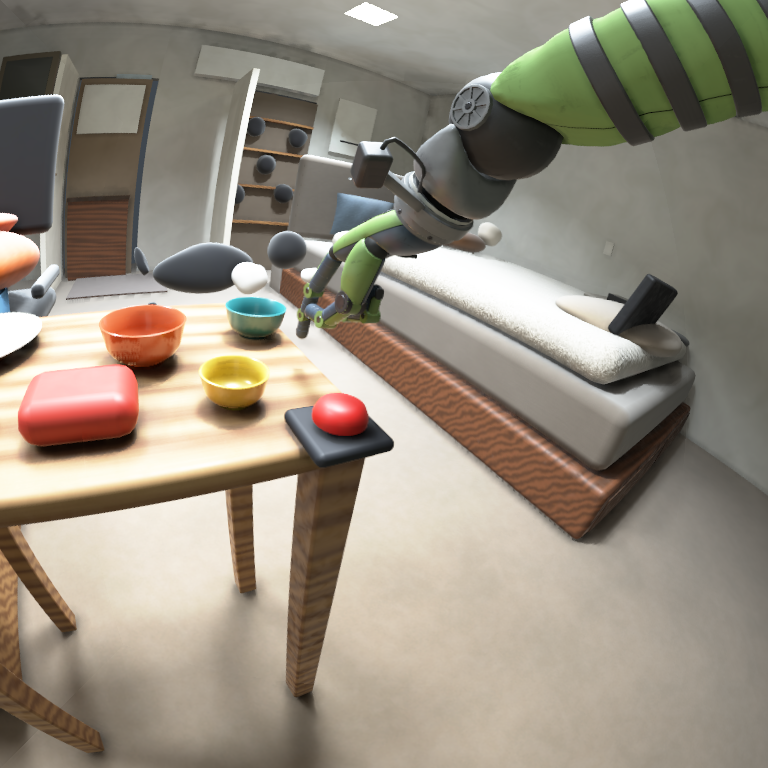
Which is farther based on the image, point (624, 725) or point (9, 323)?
point (624, 725)

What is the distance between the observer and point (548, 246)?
3.37m

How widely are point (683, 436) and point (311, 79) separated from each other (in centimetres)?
502.7

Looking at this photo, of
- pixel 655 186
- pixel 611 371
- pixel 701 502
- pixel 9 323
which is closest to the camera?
pixel 9 323

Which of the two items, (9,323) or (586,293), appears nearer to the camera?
(9,323)

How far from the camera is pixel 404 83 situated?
12.808 ft

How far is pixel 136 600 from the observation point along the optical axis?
30.21 inches

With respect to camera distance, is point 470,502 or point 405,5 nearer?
point 470,502

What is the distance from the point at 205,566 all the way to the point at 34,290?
3.236 ft

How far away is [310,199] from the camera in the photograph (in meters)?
3.04

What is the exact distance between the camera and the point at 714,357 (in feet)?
7.34

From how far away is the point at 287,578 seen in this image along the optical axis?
0.98 metres

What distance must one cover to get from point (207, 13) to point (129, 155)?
61.68 inches

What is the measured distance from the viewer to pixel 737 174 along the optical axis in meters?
1.76

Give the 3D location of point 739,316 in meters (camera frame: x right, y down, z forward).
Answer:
(2.699, -0.513, 2.020)

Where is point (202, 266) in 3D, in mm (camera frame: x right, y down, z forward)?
(-1004, -650, 1908)

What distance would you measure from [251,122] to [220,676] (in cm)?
425.8

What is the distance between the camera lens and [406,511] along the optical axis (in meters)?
1.34

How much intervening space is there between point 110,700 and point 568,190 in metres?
4.33

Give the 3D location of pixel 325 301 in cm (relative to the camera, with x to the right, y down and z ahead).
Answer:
(-41.7, -58.8, 269.0)

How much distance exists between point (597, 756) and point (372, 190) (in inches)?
156.67

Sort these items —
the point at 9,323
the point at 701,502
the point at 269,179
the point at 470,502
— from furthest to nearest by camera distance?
the point at 269,179 > the point at 701,502 > the point at 470,502 > the point at 9,323

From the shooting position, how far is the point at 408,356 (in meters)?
2.02
